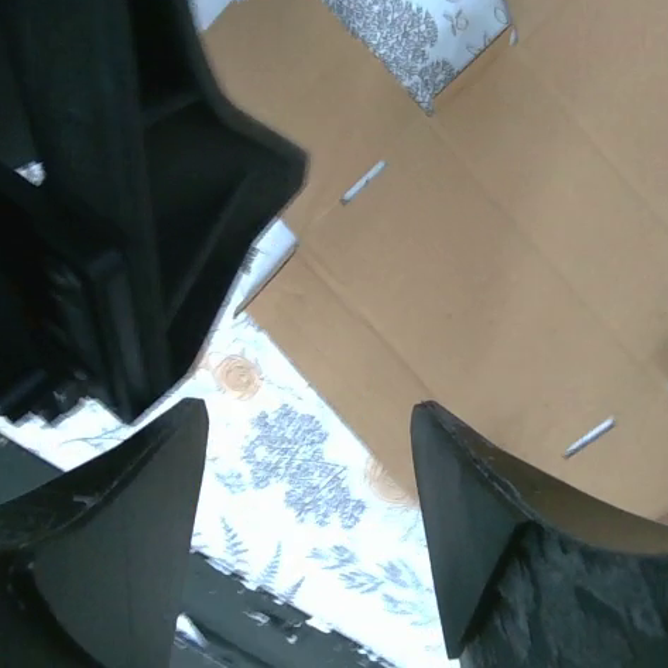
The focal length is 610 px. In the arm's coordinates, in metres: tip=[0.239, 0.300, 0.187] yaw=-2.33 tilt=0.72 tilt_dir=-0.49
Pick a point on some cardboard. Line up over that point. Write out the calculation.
Cardboard: at (640, 194)
Spot straight below the gripper: (389, 307)
Offset right in the picture ~ 0.117 m
Offset up in the picture ~ 0.057 m
Picture right, in the arm's axes = (cos(yaw), sin(yaw)) = (cos(-2.33), sin(-2.33)) = (-0.688, -0.725)
Picture up, in the arm's axes = (-sin(yaw), cos(yaw)) = (0.725, -0.688)
Move = offset right * picture right + offset up * picture up = 0.117 * (-0.688, -0.725) + 0.057 * (0.725, -0.688) = (-0.039, -0.124) m
New position = tip + move = (0.239, 0.300) + (-0.039, -0.124) = (0.200, 0.176) m
Distance to move = sqrt((-0.039)**2 + (-0.124)**2) = 0.130 m
Lined up before moving (within 0.02 m)? 0.130 >= 0.02, so no
